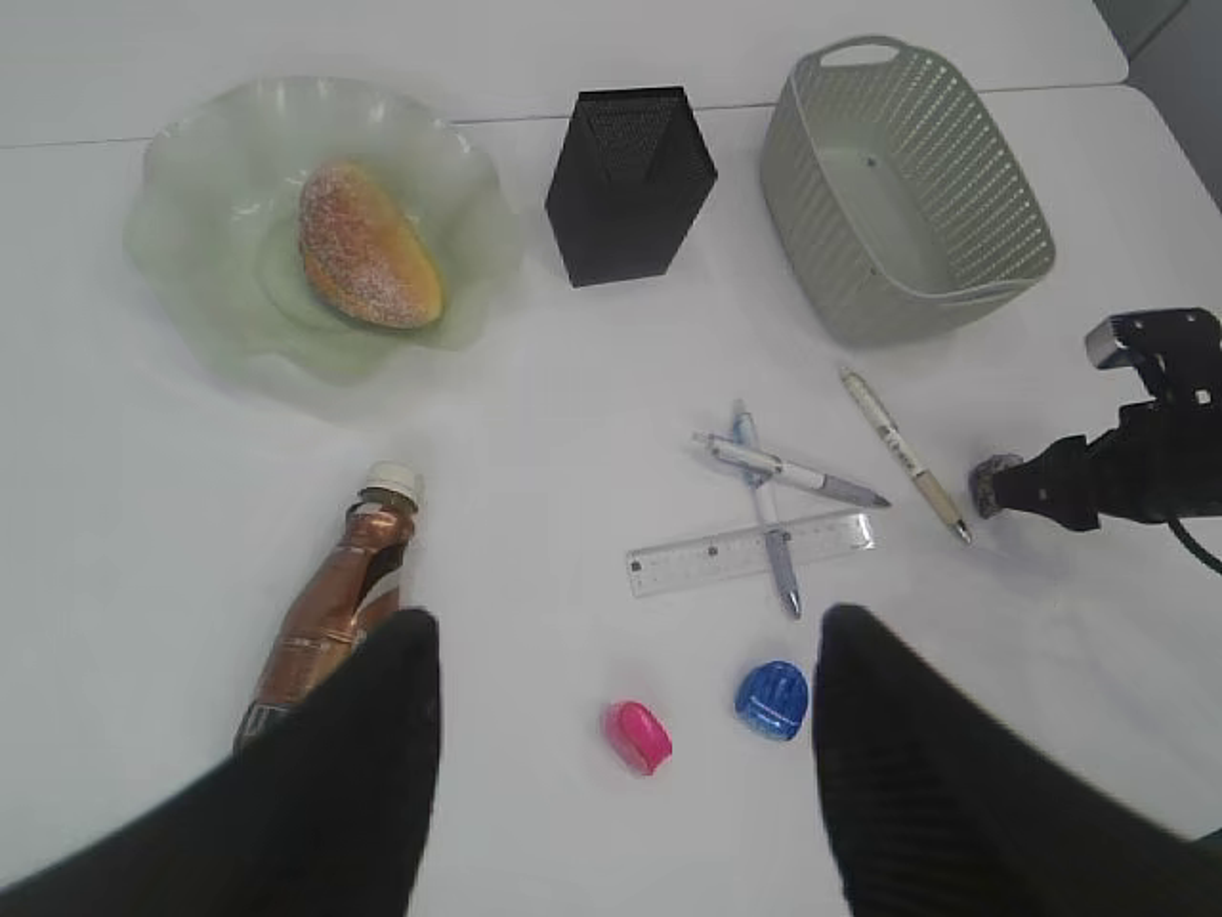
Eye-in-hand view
Width across the bread, please. approximately 7 cm
The pink pencil sharpener at pixel column 634, row 730 less wide than 7.9 cm? yes
Compute the real length of the bread. approximately 11 cm
Compute the depth of the bottle in camera coordinates. approximately 47 cm
